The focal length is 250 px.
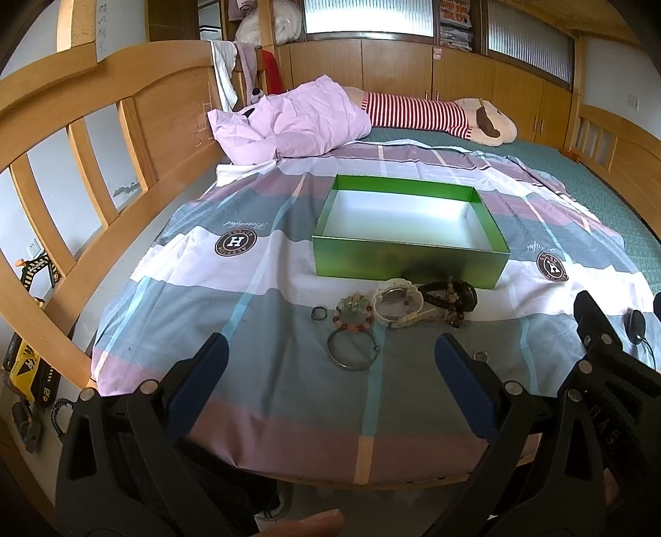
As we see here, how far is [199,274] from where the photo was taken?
385 millimetres

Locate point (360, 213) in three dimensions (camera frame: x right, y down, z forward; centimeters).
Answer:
(5.9, -9.6, 49.1)

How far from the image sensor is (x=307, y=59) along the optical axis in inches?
40.99

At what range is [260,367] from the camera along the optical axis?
0.267 meters

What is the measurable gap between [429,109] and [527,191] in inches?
26.77

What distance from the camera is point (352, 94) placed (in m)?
0.993

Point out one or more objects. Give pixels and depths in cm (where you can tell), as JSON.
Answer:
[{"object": "pale bead bracelet", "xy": [353, 316]}, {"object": "small dark ring", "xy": [319, 313]}, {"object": "dark bead bracelet", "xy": [452, 298]}, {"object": "striped plush toy", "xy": [438, 118], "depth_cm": 97.1}, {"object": "white watch", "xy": [399, 304], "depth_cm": 32.5}, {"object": "pink pillow", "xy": [289, 124], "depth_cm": 71.4}]

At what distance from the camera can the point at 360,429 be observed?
0.211 metres

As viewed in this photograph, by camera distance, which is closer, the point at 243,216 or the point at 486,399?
the point at 486,399

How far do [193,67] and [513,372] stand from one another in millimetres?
975

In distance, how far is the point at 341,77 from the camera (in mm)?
1100

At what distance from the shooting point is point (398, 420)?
21.4 centimetres

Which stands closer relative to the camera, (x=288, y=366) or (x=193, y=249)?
(x=288, y=366)

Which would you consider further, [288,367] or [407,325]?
[407,325]

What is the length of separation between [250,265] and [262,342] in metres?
0.151

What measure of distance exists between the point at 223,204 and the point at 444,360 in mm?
521

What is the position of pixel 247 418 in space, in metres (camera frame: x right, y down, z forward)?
(-0.087, 0.163, 0.220)

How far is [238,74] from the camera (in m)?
0.748
